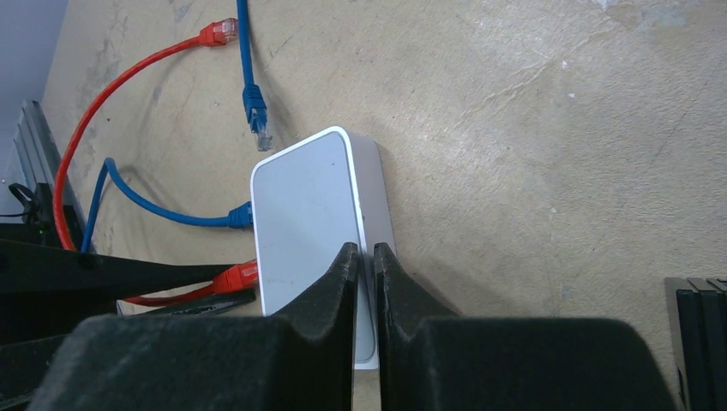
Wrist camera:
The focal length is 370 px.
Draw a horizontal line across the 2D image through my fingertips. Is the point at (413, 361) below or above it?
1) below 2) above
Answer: 1) below
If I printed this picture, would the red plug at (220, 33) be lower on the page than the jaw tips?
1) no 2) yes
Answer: 1) no
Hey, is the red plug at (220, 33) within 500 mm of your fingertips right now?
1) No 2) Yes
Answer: 2) Yes
